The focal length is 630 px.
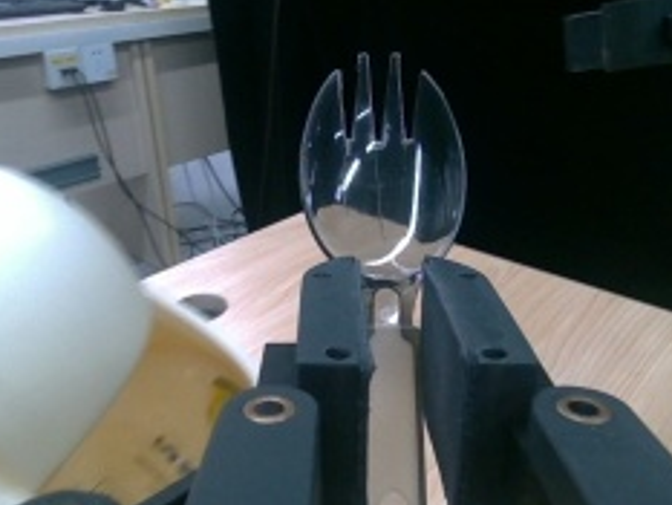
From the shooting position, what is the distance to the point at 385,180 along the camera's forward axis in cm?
15.5

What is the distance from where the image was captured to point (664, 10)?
225mm

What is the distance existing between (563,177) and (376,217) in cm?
93.5

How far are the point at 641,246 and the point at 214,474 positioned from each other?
98.4cm

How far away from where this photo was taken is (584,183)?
3.219 feet

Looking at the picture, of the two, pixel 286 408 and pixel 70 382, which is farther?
pixel 70 382

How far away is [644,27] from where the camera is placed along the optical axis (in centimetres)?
22.8

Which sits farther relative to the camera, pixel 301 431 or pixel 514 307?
pixel 514 307

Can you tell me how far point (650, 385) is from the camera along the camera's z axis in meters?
0.438

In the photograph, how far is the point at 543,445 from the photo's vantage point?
6.6cm

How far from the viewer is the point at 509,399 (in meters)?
0.076

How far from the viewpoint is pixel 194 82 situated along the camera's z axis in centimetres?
173.1

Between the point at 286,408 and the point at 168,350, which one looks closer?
the point at 286,408

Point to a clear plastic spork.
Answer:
[379, 160]

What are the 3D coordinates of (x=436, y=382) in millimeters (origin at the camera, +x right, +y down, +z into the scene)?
(15, 19, 91)

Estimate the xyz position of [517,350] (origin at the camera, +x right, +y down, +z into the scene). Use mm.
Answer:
(23, 12, 78)

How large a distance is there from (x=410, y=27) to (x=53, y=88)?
0.839m

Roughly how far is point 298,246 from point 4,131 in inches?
43.02
